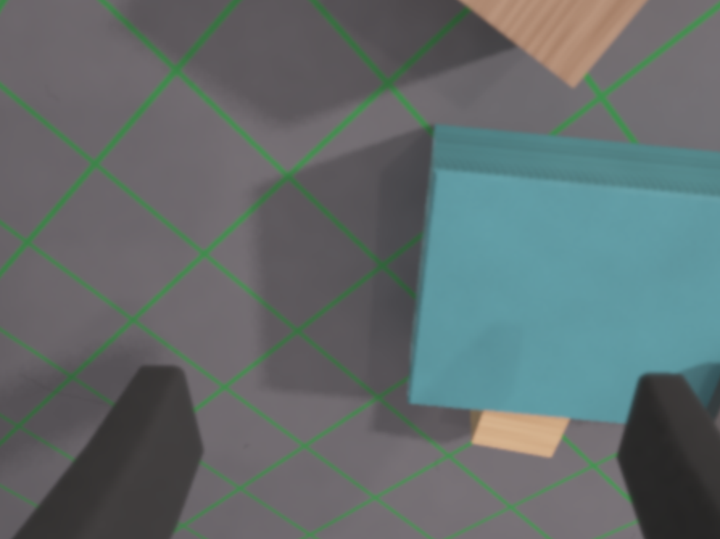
**Relative to where the hand is now, is the box @ (657, 274) left or right?**
right

**Tell me which way, left or right, the TCP should go for the spot at (695, 132).**
right

**How much more forward travel do the fingers need to be level with the box @ (657, 274)?**
approximately 2in

**How long is a straight line from the fingertips to the spot at (179, 150)?**
approximately 4in

**Which way is the spot at (574, 343), left or right of the gripper jaws?**
right

